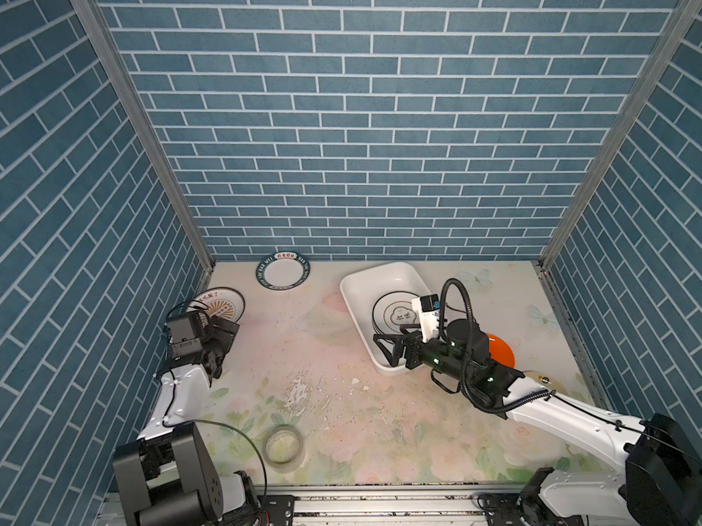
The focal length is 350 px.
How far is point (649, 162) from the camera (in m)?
0.84
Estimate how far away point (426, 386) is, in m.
0.95
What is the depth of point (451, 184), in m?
1.05
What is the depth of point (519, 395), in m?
0.56
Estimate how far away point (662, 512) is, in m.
0.41
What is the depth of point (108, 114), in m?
0.80
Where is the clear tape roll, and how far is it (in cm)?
(284, 446), 84.8 cm
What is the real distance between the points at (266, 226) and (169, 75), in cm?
46.7
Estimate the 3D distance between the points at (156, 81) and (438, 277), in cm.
94.4
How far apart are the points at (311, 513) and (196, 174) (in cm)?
93.9
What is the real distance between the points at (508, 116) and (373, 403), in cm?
81.2
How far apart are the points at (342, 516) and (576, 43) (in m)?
1.16
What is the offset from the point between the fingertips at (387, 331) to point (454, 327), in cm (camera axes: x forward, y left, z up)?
-15.6, -10.9, 2.5
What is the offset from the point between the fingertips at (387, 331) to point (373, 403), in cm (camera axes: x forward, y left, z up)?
13.6, 2.7, -19.9
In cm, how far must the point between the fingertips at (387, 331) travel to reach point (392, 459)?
30.8
